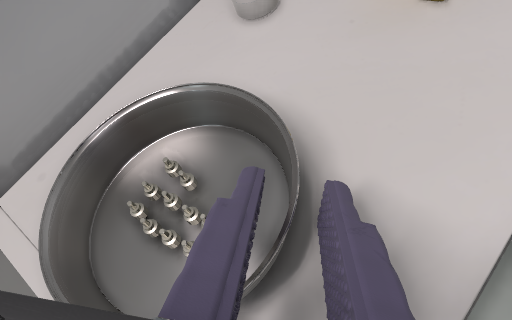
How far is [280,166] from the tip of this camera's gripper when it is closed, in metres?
0.043

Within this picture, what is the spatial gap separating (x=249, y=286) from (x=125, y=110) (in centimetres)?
14.7

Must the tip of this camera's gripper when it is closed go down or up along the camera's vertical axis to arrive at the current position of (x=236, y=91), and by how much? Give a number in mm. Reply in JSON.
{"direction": "up", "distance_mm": 59}

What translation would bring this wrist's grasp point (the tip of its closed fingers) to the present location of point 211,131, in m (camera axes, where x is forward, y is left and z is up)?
(0.070, 0.047, 0.037)

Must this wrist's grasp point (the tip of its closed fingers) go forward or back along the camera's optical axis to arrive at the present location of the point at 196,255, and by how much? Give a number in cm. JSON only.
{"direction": "back", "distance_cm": 8.8}

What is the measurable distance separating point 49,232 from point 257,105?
137mm

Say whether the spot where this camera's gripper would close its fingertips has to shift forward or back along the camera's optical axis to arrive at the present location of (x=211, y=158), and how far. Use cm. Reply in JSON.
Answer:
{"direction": "forward", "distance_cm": 5.8}

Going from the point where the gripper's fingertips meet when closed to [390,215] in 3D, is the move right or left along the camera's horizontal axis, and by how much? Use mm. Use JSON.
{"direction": "right", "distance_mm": 55}

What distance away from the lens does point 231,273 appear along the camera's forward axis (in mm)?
114

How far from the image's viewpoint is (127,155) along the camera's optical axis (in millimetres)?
282

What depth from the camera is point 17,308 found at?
0.241 feet

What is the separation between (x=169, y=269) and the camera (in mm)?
232

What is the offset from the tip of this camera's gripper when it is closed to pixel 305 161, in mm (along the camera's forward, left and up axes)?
(51, -13, 17)

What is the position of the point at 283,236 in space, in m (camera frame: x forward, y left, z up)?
(0.190, -0.012, -0.035)

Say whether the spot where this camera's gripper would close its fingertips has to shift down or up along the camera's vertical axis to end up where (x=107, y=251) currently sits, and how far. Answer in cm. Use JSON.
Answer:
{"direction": "down", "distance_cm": 3.7}

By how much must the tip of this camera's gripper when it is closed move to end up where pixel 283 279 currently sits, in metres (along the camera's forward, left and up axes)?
(0.016, 0.003, -0.046)

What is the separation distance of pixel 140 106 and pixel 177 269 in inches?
4.21

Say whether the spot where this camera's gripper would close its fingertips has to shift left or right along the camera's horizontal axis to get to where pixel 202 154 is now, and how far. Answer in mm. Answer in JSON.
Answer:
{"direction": "left", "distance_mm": 52}

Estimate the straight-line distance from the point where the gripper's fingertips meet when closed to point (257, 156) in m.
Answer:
0.055

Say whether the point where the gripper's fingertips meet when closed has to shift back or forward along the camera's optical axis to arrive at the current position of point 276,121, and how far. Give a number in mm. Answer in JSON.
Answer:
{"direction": "forward", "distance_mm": 23}
